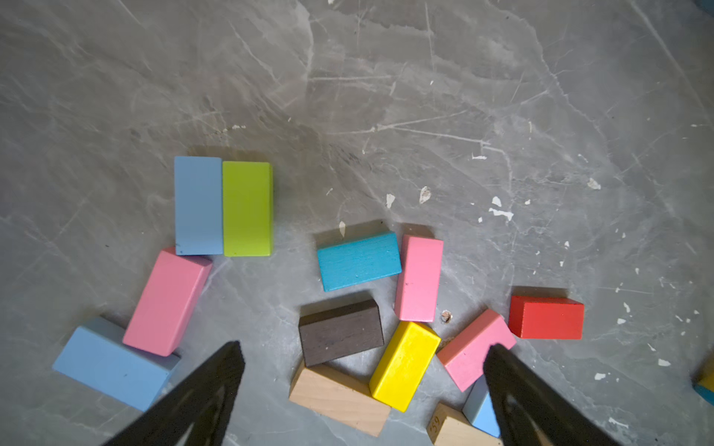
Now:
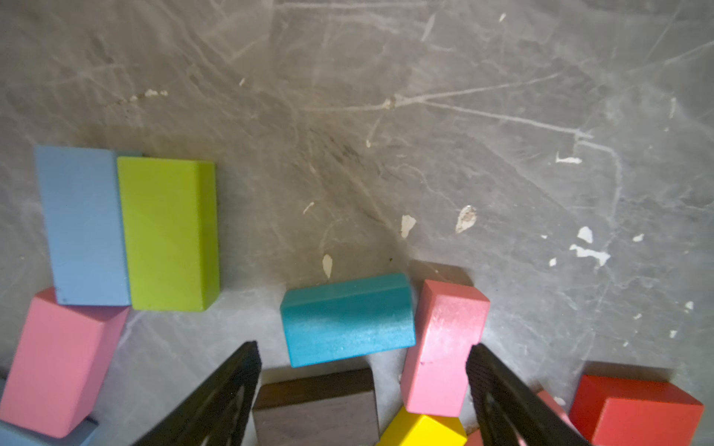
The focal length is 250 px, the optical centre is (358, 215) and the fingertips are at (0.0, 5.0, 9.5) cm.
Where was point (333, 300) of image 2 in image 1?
[348, 244]
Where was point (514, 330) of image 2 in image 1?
[463, 266]
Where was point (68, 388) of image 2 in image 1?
[173, 319]
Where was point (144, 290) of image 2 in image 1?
[232, 243]
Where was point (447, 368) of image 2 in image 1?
[423, 287]
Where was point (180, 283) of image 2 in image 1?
[256, 236]
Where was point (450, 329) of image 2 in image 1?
[421, 260]
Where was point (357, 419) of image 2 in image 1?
[369, 328]
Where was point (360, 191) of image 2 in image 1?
[360, 180]
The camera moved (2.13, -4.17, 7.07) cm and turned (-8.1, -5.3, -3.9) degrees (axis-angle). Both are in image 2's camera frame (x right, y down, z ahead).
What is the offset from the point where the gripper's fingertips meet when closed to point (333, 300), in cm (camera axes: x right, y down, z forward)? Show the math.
Match in image 1: (348, 244)
Lens distortion: small
Without the rotation = (348, 244) rotated by (8.1, 5.3, 3.9) degrees = (370, 209)
Shift in y = 209 - 300 = -91 px
Pixels from centre = 209 - 215 = -6 px
Depth = (focal length * move down - pixels from centre * move ahead) / shift = (250 * (-4.17) - (-6) * 7.07) / (-91) = (-1042.5 - (-42.42)) / (-91) = -1000.08 / (-91) = 11.0 cm
Right of the camera ~ -1.1 cm
Down from the camera ~ 3.5 cm
Offset = (right, down, depth) - fingertips = (-1.1, 3.5, 11.0) - (0.0, 5.0, 9.5) = (-1.1, -1.5, 1.5) cm
Between the fingers? no
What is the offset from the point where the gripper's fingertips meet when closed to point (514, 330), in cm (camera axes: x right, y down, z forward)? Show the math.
Match in image 1: (463, 266)
Lens distortion: small
Without the rotation = (463, 266) rotated by (8.1, 5.3, 3.9) degrees = (486, 239)
Shift in y = 239 - 330 = -91 px
Pixels from centre = 239 - 215 = 24 px
Depth = (focal length * move down - pixels from centre * move ahead) / shift = (250 * (-4.17) - 24 * 7.07) / (-91) = (-1042.5 - 169.68) / (-91) = -1212.18 / (-91) = 13.3 cm
Right of the camera ~ 8.3 cm
Down from the camera ~ 5.7 cm
Offset = (right, down, depth) - fingertips = (8.3, 5.7, 13.3) - (0.0, 5.0, 9.5) = (8.3, 0.7, 3.8) cm
Between the fingers? no
